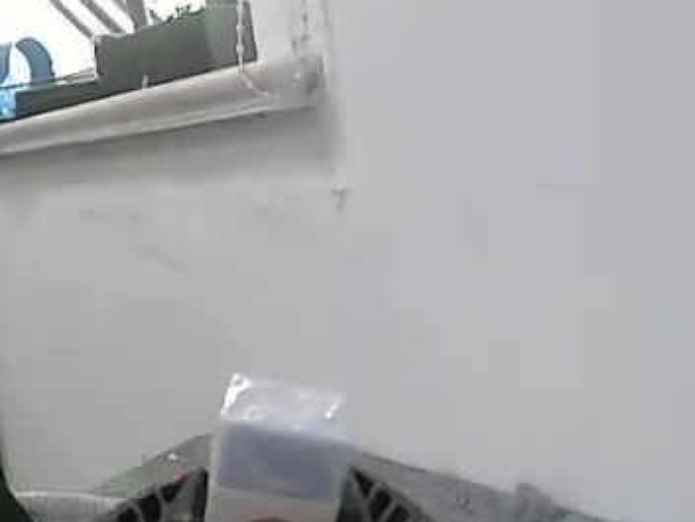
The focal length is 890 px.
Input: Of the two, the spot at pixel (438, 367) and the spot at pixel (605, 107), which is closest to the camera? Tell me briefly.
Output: Pretty sure it's the spot at pixel (605, 107).
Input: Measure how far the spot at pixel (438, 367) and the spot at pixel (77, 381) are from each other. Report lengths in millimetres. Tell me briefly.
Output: Around 544 millimetres.
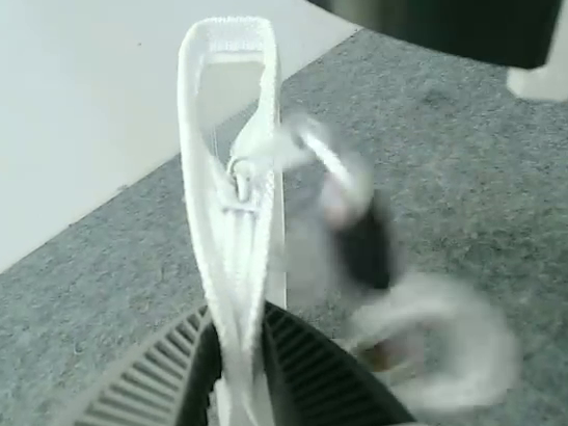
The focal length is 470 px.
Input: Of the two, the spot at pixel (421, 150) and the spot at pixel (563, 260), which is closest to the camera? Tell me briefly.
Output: Pretty sure it's the spot at pixel (563, 260).
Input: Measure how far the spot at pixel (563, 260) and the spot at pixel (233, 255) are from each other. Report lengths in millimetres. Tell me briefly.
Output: Around 223 millimetres.
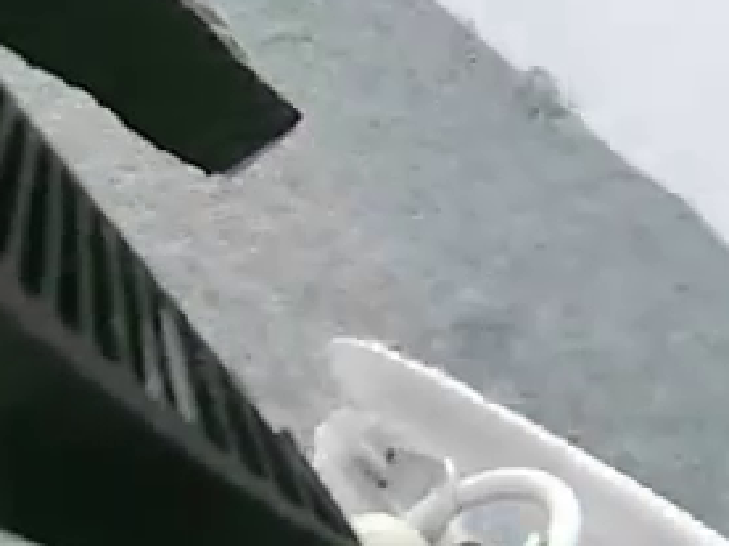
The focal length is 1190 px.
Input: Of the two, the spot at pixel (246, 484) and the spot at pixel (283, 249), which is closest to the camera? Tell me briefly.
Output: Pretty sure it's the spot at pixel (246, 484).
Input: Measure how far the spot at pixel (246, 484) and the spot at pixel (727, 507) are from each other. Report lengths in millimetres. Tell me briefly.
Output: Around 319 millimetres.
